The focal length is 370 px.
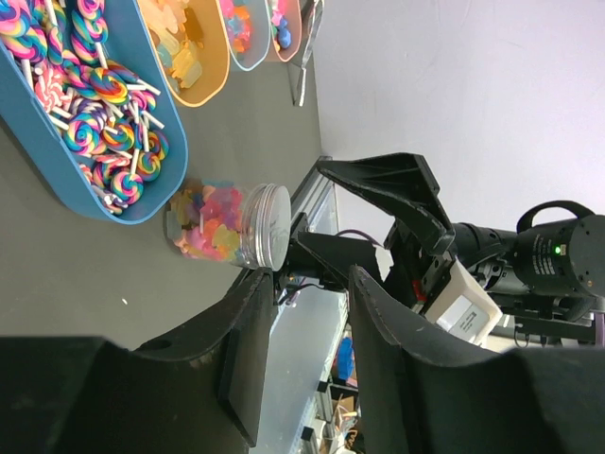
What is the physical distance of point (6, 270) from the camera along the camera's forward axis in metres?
0.228

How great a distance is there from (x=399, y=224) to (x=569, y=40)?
0.530m

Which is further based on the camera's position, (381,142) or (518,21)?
(381,142)

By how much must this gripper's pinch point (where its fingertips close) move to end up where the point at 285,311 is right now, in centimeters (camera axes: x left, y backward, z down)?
(4.1, -54.0, 13.7)

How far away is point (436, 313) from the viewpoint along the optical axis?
25.2 cm

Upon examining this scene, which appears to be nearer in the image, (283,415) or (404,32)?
(404,32)

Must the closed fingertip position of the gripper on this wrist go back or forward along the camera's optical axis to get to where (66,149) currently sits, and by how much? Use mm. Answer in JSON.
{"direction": "forward", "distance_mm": 61}

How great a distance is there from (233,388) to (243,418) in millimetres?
18

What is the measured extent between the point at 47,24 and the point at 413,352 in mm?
261

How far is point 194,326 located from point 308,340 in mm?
803

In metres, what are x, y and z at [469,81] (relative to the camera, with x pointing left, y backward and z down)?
(-0.300, -0.679, -0.270)

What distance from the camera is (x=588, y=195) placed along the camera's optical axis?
72.9 cm

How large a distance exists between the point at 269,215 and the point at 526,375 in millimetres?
310

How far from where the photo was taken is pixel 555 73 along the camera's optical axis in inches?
24.76

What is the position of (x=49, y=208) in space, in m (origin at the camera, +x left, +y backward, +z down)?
(0.176, -0.250, -0.013)

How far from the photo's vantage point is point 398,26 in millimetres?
662

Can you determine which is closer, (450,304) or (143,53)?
(450,304)

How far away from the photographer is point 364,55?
709 mm

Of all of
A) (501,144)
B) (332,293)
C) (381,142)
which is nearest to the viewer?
(501,144)

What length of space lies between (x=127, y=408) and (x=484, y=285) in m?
0.312

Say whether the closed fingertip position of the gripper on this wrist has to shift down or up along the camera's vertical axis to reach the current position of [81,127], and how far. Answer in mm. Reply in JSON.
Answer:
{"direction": "up", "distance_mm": 84}

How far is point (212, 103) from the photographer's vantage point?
0.408m

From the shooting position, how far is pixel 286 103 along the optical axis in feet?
1.975

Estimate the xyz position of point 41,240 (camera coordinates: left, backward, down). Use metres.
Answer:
(0.180, -0.247, 0.009)

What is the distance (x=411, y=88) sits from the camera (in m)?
0.718

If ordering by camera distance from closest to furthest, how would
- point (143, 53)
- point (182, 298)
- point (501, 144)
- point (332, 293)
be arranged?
1. point (143, 53)
2. point (182, 298)
3. point (501, 144)
4. point (332, 293)

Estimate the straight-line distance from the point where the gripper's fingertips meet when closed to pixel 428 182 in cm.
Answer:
17.0
